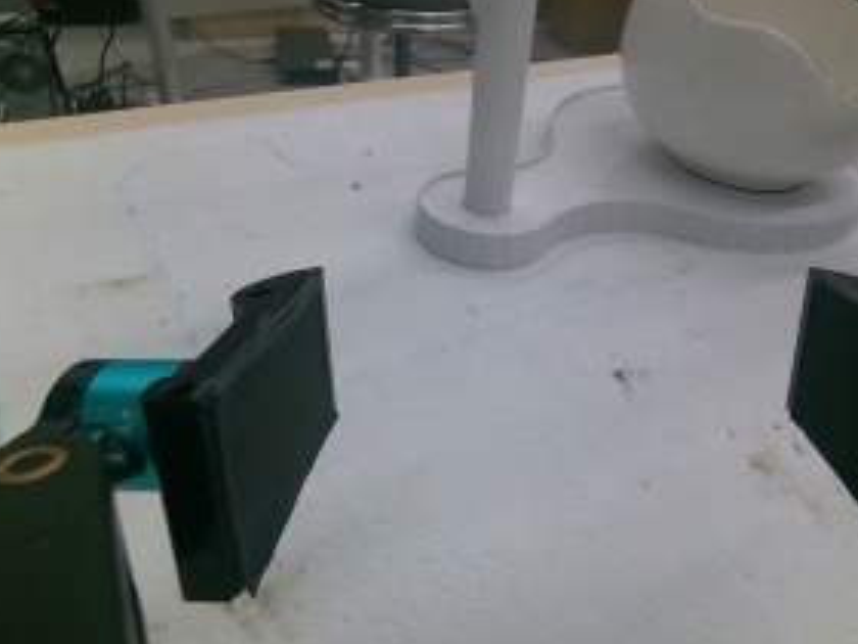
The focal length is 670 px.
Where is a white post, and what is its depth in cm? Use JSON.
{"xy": [491, 121], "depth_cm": 25.1}
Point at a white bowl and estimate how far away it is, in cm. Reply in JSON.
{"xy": [770, 62], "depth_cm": 25.7}
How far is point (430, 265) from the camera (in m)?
0.263
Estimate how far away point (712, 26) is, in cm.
26.1
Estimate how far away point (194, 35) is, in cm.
223.9
